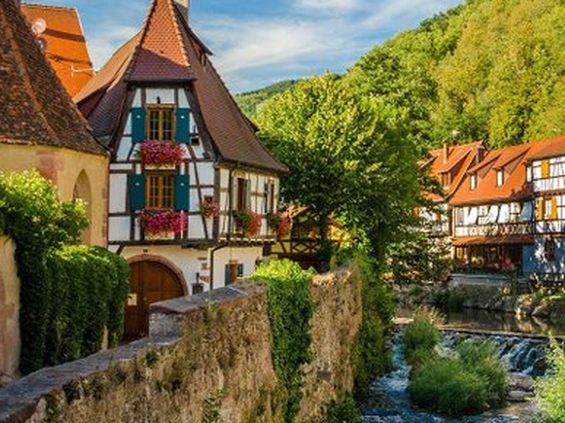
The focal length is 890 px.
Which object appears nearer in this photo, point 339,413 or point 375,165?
point 339,413

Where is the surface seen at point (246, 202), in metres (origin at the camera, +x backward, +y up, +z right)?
(-29.08, 0.31, -1.16)

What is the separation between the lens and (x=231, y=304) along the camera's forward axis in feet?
40.5

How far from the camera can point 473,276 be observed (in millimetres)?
53840

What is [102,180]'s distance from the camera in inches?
961

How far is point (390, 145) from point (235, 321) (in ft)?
74.6

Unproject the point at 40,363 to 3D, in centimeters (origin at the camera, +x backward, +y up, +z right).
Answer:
(-1667, -276, -435)

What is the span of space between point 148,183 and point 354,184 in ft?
28.4

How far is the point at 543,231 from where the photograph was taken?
51066 mm

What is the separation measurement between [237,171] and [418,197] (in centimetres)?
1050

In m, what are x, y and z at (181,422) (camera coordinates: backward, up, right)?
(-9.85, -2.29, -1.08)

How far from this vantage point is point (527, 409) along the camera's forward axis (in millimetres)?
24117

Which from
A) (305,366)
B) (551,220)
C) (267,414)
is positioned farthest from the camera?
(551,220)

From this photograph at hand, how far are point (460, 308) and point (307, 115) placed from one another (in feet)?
65.0

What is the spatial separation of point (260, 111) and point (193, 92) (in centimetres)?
1134

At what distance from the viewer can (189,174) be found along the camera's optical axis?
27008 millimetres

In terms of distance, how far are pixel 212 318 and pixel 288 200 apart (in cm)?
2260

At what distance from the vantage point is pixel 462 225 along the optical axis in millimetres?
62680

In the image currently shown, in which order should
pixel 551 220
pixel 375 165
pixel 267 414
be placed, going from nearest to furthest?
pixel 267 414
pixel 375 165
pixel 551 220

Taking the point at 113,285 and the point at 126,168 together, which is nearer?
the point at 113,285

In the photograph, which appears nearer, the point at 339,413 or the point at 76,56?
the point at 339,413

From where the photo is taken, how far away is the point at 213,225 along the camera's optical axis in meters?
26.9

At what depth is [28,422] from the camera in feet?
20.2
